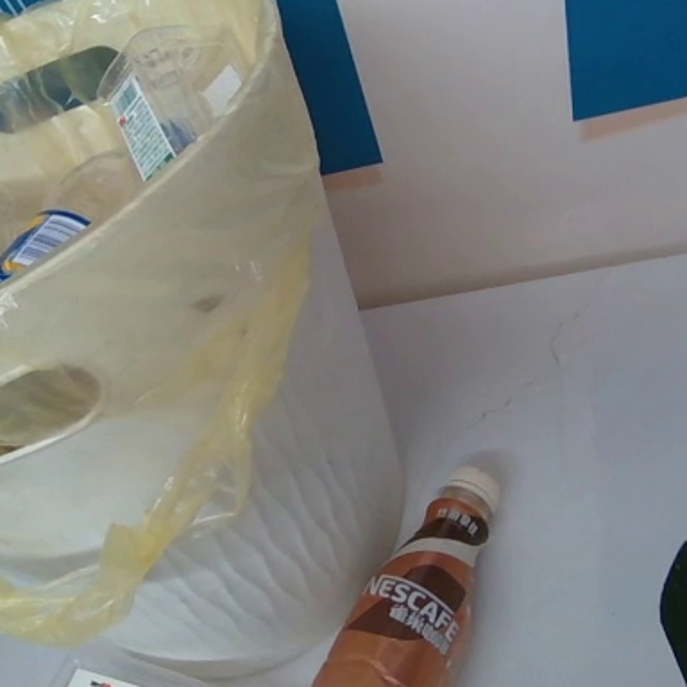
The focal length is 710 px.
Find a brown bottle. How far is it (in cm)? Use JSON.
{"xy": [405, 628], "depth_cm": 33.0}
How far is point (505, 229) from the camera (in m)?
0.514
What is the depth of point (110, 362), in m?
0.212
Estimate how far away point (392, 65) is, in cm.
42.9
